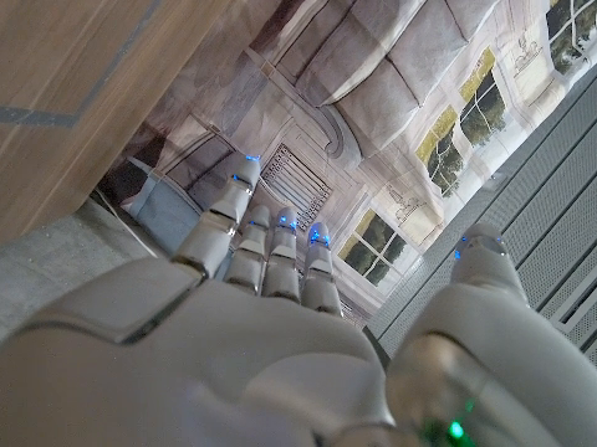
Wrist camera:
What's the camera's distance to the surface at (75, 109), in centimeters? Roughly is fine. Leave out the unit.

38

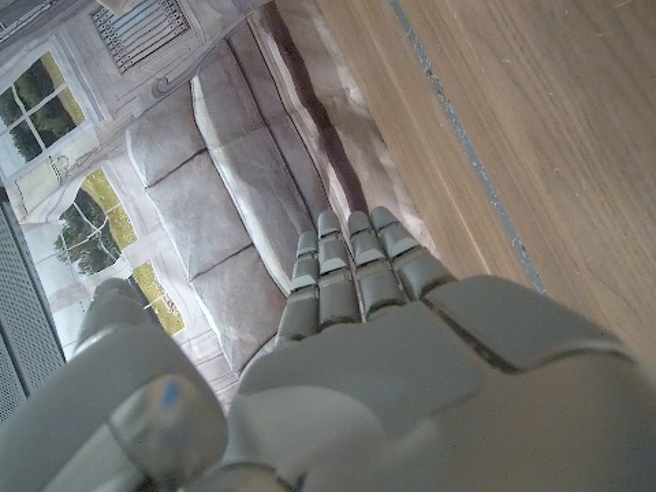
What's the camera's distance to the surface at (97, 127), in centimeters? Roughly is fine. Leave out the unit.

66

